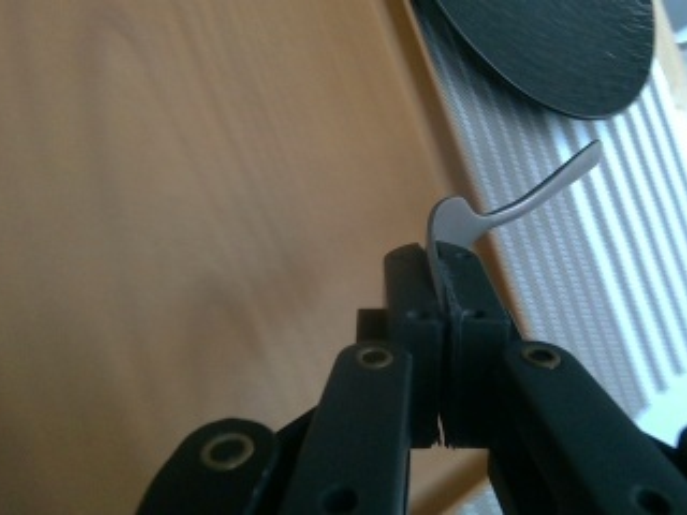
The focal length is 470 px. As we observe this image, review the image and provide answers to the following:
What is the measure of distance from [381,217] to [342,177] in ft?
0.076

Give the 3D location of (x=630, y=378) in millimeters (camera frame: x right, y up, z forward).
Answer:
(163, -69, 251)

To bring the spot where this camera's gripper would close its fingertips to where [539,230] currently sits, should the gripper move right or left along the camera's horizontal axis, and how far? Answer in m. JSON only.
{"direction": "right", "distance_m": 0.085}

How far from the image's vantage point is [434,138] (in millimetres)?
212

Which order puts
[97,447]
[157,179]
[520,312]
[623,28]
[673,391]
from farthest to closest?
[623,28] → [673,391] → [520,312] → [157,179] → [97,447]

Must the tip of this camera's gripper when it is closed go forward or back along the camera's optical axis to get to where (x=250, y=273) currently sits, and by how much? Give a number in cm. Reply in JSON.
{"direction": "forward", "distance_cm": 5.7}

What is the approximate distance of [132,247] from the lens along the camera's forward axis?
154mm

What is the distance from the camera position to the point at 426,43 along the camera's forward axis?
22.7cm

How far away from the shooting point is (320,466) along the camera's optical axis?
5.2 centimetres

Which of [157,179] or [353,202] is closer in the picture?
[157,179]

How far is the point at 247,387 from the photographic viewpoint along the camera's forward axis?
16.1 centimetres

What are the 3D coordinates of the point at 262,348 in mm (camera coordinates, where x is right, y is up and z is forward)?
(-27, -32, 165)

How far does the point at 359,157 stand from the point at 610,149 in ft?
0.608

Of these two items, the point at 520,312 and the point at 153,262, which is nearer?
the point at 153,262

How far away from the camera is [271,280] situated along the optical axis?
0.171 m

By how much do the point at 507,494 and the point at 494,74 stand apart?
8.37 inches

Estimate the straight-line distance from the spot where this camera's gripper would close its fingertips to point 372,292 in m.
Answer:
0.076

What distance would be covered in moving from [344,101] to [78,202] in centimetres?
10.6

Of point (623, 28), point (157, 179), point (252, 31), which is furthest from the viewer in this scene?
point (623, 28)

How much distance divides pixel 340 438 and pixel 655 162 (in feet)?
1.109

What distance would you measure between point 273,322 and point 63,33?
116 mm

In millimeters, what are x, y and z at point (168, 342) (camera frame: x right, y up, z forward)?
(-55, -27, 153)

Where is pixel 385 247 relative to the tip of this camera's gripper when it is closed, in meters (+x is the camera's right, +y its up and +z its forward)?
(-0.001, 0.010, 0.081)

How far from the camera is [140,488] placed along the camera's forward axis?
14.3cm

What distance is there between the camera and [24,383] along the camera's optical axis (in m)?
0.137

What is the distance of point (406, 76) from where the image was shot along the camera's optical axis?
0.699ft
